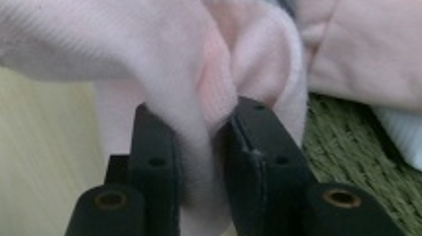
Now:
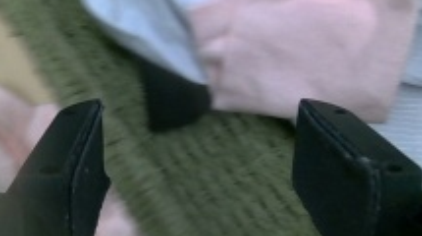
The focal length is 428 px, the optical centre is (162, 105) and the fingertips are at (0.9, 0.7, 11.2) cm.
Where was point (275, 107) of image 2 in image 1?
[364, 94]
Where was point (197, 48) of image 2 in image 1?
[298, 30]
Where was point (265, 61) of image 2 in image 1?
[362, 50]
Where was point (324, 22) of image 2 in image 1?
out of view
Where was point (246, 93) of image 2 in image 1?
[337, 78]
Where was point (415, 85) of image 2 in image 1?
out of view
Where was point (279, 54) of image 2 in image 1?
[377, 44]
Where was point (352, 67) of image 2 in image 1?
out of view
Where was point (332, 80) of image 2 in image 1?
out of view
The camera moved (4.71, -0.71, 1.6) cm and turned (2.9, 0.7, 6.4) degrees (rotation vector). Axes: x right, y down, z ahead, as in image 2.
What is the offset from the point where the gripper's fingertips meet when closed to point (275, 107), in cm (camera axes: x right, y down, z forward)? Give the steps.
Match in image 1: (364, 94)
Lens distortion: small
Corrected for the turn = (364, 94) rotated by (-2.9, -0.7, -6.4) degrees = (356, 94)
Shift in x = 356 − 275 = 81 px
Pixels from centre = 356 − 162 = 194 px
Depth = (focal length × move right − pixels from centre × move ahead) / shift = (428 × 4.71 − 194 × 1.6) / 81 = (2015.88 − 310.4) / 81 = 1705.48 / 81 = 21.1 cm
Right of the camera = (x − centre x) × depth / focal length = (275 − 162) × 21.1 / 428 = 5.6 cm
Down from the camera = (y − centre y) × depth / focal length = (107 − 105) × 21.1 / 428 = 0.1 cm
Offset = (right, down, depth) − fingertips = (5.6, 0.1, 21.1) − (0.9, 0.7, 11.2) = (4.7, -0.6, 9.9) cm
Is that point where the fingertips would close? no
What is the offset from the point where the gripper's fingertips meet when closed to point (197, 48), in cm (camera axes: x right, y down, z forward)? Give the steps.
Match in image 1: (298, 30)
Lens distortion: small
Corrected for the turn = (298, 30) rotated by (-2.9, -0.7, -6.4) degrees = (283, 38)
Shift in x = 283 − 197 = 86 px
Pixels from centre = 283 − 162 = 121 px
Depth = (focal length × move right − pixels from centre × move ahead) / shift = (428 × 4.71 − 121 × 1.6) / 86 = (2015.88 − 193.6) / 86 = 1822.28 / 86 = 21.2 cm
Right of the camera = (x − centre x) × depth / focal length = (197 − 162) × 21.2 / 428 = 1.7 cm
Down from the camera = (y − centre y) × depth / focal length = (48 − 105) × 21.2 / 428 = -2.8 cm
Offset = (right, down, depth) − fingertips = (1.7, -2.8, 21.2) − (0.9, 0.7, 11.2) = (0.8, -3.5, 10.0) cm
Is that point where the fingertips would close? no
